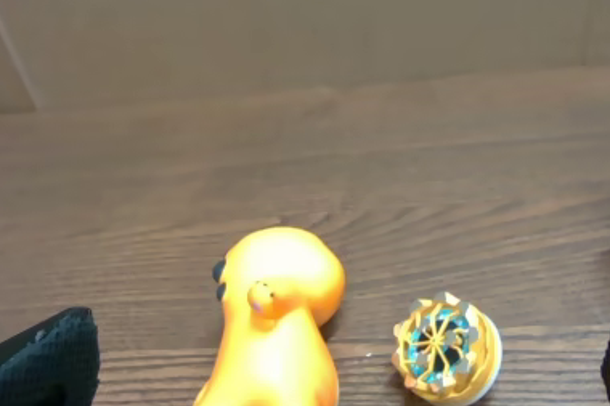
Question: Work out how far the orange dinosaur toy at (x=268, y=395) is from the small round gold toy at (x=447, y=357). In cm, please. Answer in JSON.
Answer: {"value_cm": 8.8}

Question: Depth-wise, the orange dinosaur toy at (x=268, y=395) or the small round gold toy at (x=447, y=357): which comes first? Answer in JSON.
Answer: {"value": "orange dinosaur toy"}

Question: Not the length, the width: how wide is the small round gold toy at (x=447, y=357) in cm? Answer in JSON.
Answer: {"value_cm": 5.1}

